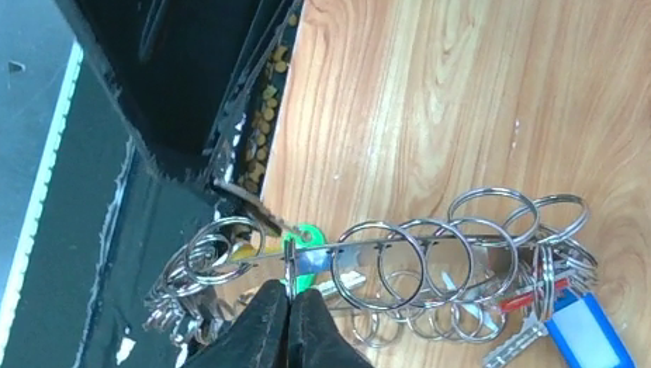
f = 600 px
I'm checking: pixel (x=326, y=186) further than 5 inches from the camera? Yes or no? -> Yes.
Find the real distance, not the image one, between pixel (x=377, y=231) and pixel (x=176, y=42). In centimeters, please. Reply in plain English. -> The Euclidean distance from pixel (x=377, y=231) to pixel (x=176, y=42) measures 17 centimeters.
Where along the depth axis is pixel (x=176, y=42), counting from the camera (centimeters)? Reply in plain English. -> The distance between the lens and pixel (x=176, y=42) is 13 centimeters.
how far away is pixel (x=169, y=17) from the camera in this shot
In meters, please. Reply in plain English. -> The z-distance from the camera to pixel (x=169, y=17) is 0.13 meters.
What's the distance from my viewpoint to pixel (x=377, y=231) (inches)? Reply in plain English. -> Measured from the camera, pixel (x=377, y=231) is 11 inches away.
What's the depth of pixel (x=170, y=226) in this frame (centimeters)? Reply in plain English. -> From where the picture was taken, pixel (x=170, y=226) is about 32 centimeters away.
